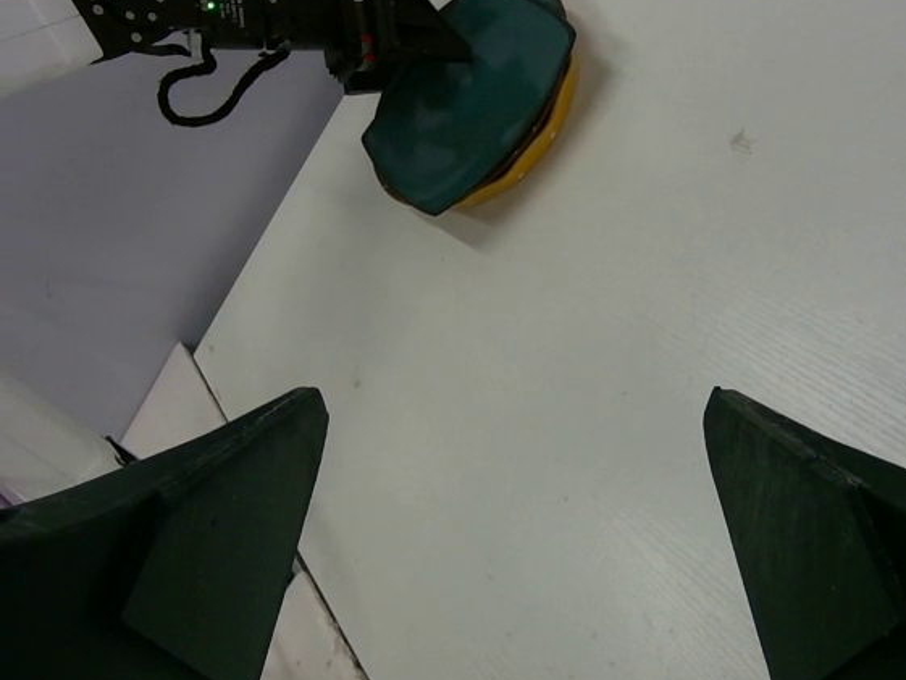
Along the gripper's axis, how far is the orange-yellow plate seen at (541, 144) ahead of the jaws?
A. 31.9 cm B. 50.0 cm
A. 31.9 cm
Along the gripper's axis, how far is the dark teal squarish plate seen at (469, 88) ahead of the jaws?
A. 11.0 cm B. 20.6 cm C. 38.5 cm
C. 38.5 cm
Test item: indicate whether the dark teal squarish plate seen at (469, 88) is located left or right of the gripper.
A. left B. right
A. left
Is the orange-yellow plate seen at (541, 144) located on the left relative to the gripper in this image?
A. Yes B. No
B. No
